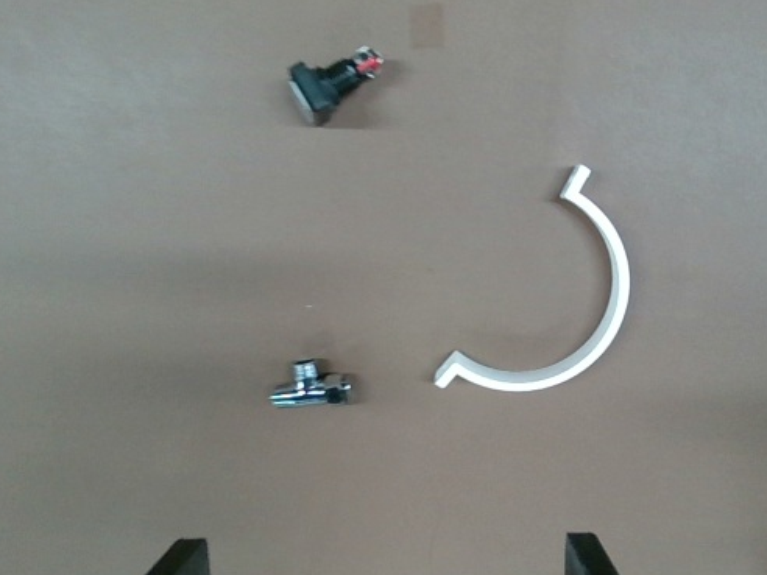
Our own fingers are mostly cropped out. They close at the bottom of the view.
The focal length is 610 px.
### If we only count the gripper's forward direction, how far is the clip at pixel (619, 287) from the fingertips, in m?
Estimated 0.287 metres.

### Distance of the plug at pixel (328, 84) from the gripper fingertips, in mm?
Estimated at 333 millimetres.

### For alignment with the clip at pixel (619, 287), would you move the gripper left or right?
My answer: right.

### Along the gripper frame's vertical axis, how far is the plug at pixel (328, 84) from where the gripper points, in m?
It's 0.200 metres up.

